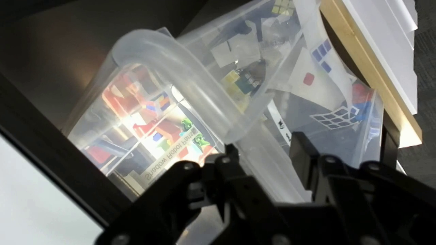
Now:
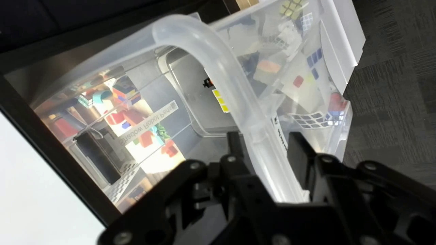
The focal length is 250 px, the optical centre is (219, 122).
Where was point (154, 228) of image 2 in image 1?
on the gripper
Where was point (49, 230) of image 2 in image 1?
out of view
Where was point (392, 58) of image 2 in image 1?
out of view
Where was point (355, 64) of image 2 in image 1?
[415, 27]
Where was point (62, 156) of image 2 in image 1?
[81, 169]
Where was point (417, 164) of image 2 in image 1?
out of view
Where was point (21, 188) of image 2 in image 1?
[12, 235]
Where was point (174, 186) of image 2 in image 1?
on the gripper
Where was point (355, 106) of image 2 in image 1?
hidden
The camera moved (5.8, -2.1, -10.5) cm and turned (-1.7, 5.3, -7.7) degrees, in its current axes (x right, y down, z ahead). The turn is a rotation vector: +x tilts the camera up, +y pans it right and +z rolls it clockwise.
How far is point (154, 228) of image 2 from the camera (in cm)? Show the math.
In image 1: it moves with the camera, so can't triangulate
Depth by eye: about 8.3 cm
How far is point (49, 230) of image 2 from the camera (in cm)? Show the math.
In image 1: out of view, so can't triangulate
Depth by eye: about 21.7 cm
